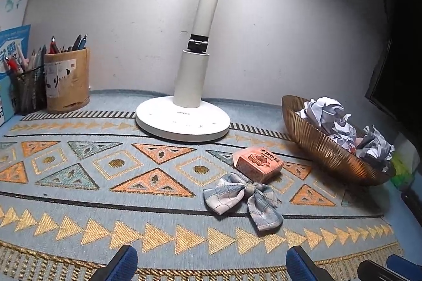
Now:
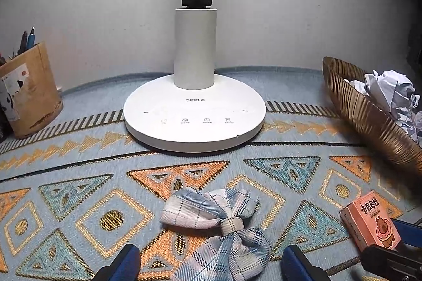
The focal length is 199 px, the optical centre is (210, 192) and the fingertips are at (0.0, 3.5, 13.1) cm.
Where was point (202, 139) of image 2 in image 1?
[182, 132]
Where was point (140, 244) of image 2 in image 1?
[131, 176]
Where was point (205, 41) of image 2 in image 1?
[198, 76]
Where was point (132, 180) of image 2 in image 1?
[134, 147]
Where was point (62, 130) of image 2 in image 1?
[88, 115]
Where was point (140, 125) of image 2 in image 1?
[146, 120]
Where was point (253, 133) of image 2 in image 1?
[216, 136]
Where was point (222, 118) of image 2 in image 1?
[198, 124]
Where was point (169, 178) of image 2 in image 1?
[157, 150]
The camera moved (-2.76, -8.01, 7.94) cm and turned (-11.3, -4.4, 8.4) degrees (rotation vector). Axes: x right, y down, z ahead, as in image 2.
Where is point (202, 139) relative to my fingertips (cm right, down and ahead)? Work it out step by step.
Same point in image 1: (182, 132)
Lens distortion: small
Corrected for the turn = (182, 132) rotated by (11.3, 4.4, -8.4) degrees = (184, 91)
Shift in y = 91 - 139 = -48 px
Pixels from centre = 91 - 192 = -101 px
Depth = (focal length · move down - pixels from centre · move ahead) / shift = (199 · (-8.01) - (-101) · 7.94) / (-48) = (-1593.99 - (-801.94)) / (-48) = -792.05 / (-48) = 16.5 cm
Right of the camera = (x - centre x) · depth / focal length = (202 - 210) · 16.5 / 199 = -0.7 cm
Down from the camera = (y - centre y) · depth / focal length = (139 - 192) · 16.5 / 199 = -4.4 cm
From the fingertips = (right, down, depth) - fingertips = (-0.7, -4.4, 16.5) - (0.0, 3.5, 13.1) = (-0.7, -7.9, 3.4) cm
Between the fingers? no
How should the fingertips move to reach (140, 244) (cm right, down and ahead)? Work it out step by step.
Same point in image 1: (131, 176)
Lens distortion: small
Corrected for the turn = (131, 176) rotated by (11.3, 4.4, -8.4) degrees = (142, 147)
Shift in y = 147 - 244 = -97 px
Pixels from centre = 147 - 192 = -45 px
Depth = (focal length · move down - pixels from centre · move ahead) / shift = (199 · (-8.01) - (-45) · 7.94) / (-97) = (-1593.99 - (-357.3)) / (-97) = -1236.69 / (-97) = 12.7 cm
Right of the camera ≈ -4.8 cm
Down from the camera ≈ 3.6 cm
From the fingertips = (right, down, depth) - fingertips = (-4.8, 3.6, 12.7) - (0.0, 3.5, 13.1) = (-4.8, 0.1, -0.4) cm
Between the fingers? maybe
